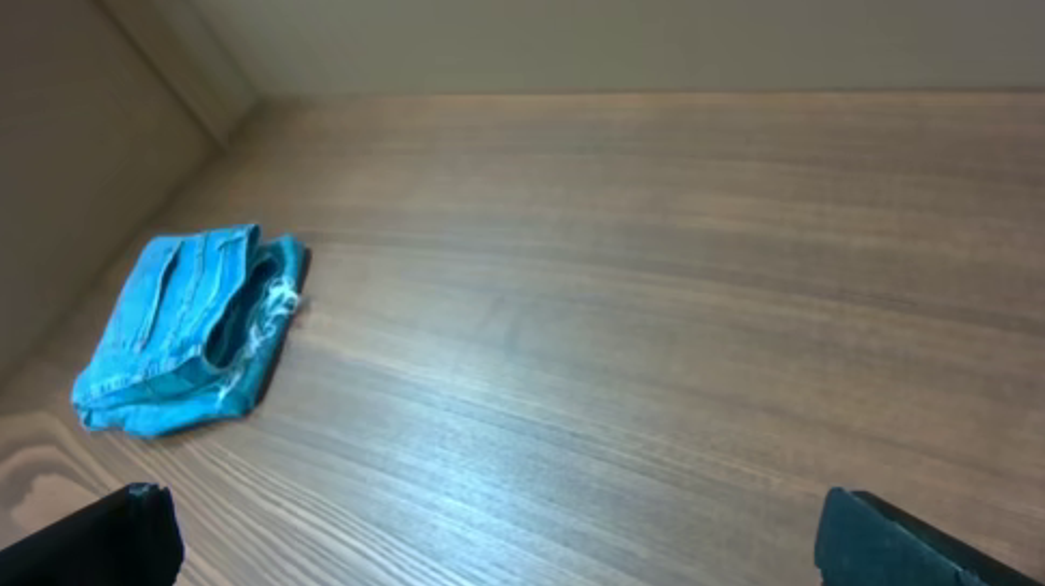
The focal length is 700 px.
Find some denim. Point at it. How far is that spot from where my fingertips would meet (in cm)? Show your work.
Where the fingertips would meet: pixel (495, 521), depth ≈ 9.5 cm
Denim: pixel (175, 371), depth ≈ 65.2 cm
Forward = object depth - fingertip depth = 65.2 - 9.5 = 55.7 cm
Right of the fingertips ≈ -30.1 cm
Down from the fingertips ≈ 6.5 cm
Straight-line distance = √(forward² + right² + down²) = √(55.7² + (-30.1)² + 6.5²) = 63.6 cm
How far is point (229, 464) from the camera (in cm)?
62.6
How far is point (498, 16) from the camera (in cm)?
75.0
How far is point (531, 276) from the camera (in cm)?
63.2
